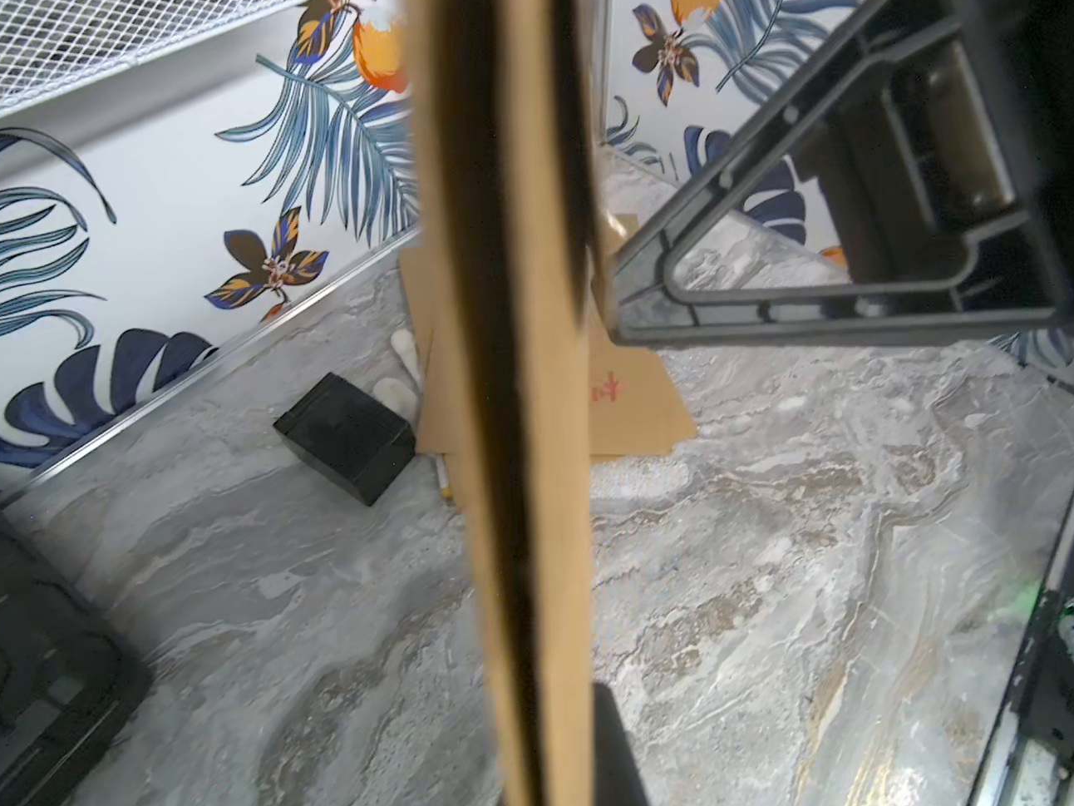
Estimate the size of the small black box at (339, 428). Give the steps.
Real span ≈ 10.8 cm
Endpoints: (301, 400), (398, 473)
Apparent span = √((398 - 301)² + (473 - 400)²) = 121 px
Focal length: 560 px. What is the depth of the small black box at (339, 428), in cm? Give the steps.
Depth = focal length × real span / apparent span = 560 × 10.8 / 121 = 50.0 cm
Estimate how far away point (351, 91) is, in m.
0.551
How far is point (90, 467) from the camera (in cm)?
50.2
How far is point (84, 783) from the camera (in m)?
0.373
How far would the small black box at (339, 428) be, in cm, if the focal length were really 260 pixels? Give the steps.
Depth = focal length × real span / apparent span = 260 × 10.8 / 121 = 23.2 cm
